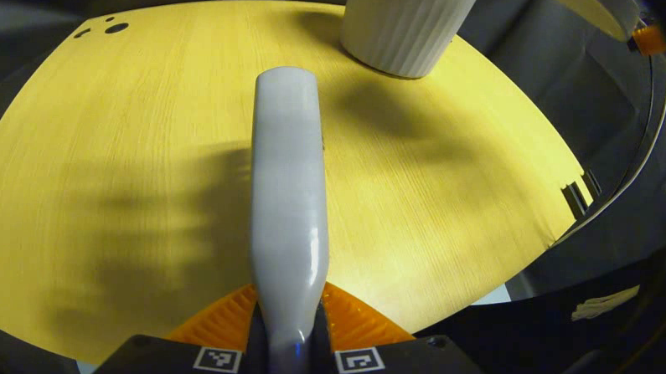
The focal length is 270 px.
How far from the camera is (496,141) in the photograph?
404 millimetres

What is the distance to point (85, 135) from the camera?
206mm

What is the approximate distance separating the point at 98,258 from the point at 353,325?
0.21 metres

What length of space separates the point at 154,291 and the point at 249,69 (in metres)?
0.34

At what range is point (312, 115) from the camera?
0.428 feet

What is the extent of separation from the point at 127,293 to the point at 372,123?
341 mm

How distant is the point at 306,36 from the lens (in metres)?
0.43

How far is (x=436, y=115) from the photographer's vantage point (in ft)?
1.28

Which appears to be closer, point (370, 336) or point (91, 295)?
point (370, 336)

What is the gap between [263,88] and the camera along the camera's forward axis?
130 mm

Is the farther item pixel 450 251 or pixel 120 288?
pixel 450 251

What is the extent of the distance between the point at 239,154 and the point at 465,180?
282mm

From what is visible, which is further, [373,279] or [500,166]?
[500,166]

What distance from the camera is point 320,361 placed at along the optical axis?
0.255 ft

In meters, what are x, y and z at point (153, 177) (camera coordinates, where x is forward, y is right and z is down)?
(0.214, -0.170, -0.006)

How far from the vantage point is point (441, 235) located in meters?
0.27

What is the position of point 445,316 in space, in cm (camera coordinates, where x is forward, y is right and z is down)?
(21.9, 11.5, 14.5)
